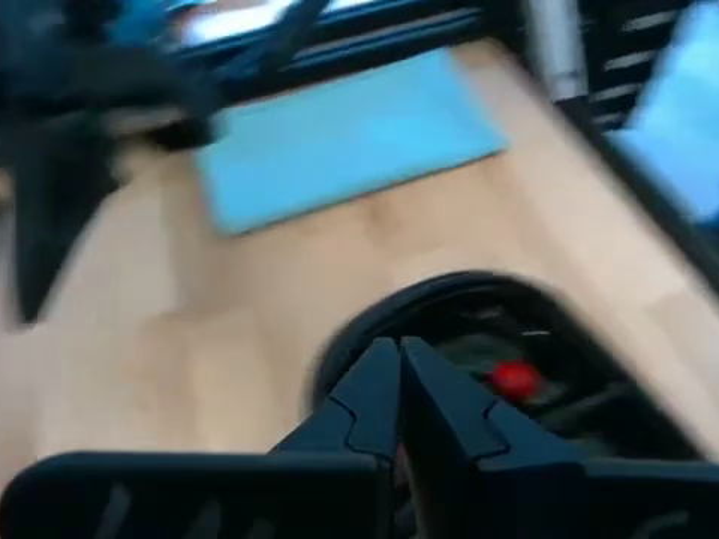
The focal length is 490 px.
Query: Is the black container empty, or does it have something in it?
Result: It has something in it, including a small red item.
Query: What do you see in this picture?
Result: A blurry view past dark gripper fingers shows a black container with a small red item inside, a flat light-blue item on a light wooden surface, and dark equipment around the edges.
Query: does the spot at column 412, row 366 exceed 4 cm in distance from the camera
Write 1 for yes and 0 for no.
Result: 1
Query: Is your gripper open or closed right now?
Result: It looks closed.
